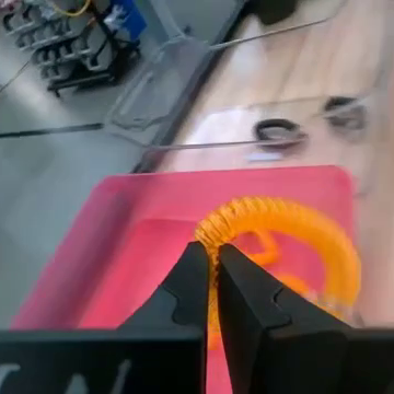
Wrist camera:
Operator: Estimate the camera's range to point (10, 287).
(a) 6.1 feet
(b) 9.8 feet
Robot: (a)
Operator: Who's farther from the camera here, point (212, 230) or point (44, 233)?
(a) point (212, 230)
(b) point (44, 233)
Robot: (b)
Operator: Is point (45, 114) farther from the camera than point (11, 204), or is it the other way around?
(a) point (45, 114)
(b) point (11, 204)
Robot: (a)
Operator: quick check: point (48, 109) or point (293, 24) closer to cam?
(a) point (293, 24)
(b) point (48, 109)
Robot: (a)
Operator: What is the distance between point (45, 114) and point (10, 287), measured point to point?
(a) 6.2 feet
(b) 10.3 feet
(c) 17.0 feet
(d) 3.8 feet
Robot: (a)
Operator: How far is point (48, 109) from point (44, 233)?
(a) 9.6 feet
(b) 28.6 feet
(c) 16.5 feet
(d) 5.5 feet
Robot: (d)
